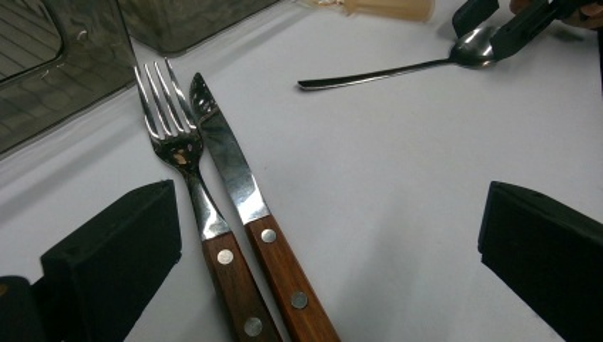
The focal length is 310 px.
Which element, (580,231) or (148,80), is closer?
(580,231)

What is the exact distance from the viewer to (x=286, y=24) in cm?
24.8

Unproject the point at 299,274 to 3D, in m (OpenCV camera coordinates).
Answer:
(-0.001, 0.039, 0.117)

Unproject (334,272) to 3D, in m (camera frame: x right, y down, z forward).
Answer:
(0.014, 0.042, 0.128)

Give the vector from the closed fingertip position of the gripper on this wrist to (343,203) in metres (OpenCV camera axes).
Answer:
(0.011, 0.008, 0.036)

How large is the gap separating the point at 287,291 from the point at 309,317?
11 mm

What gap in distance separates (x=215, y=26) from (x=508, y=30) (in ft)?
0.69

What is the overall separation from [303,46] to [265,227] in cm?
15.7

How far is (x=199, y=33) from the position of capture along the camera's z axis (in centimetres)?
20.8

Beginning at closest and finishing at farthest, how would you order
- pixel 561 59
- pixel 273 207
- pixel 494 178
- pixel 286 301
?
1. pixel 286 301
2. pixel 273 207
3. pixel 494 178
4. pixel 561 59

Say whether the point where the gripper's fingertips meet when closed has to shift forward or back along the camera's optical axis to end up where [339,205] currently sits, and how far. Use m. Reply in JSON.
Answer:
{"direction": "forward", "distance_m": 0.035}

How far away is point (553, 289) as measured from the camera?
6.6 cm

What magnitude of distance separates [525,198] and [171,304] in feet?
0.39

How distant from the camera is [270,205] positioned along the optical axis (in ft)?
0.47

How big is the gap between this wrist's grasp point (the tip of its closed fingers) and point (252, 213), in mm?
38

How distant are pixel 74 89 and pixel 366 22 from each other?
223mm

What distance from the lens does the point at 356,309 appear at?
0.394 ft

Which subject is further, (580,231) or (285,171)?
(285,171)

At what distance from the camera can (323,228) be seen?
14.0 centimetres

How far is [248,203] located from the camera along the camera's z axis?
0.449ft

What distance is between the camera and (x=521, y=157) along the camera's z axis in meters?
0.19

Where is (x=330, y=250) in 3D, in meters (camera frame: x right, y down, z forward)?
(0.013, 0.034, 0.134)

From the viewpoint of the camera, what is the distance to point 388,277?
5.11 inches

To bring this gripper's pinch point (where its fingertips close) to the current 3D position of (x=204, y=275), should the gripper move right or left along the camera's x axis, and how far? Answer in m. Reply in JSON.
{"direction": "left", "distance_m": 0.048}

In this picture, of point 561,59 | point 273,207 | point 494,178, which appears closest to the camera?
point 273,207

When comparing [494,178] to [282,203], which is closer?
[282,203]

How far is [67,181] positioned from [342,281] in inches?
5.08
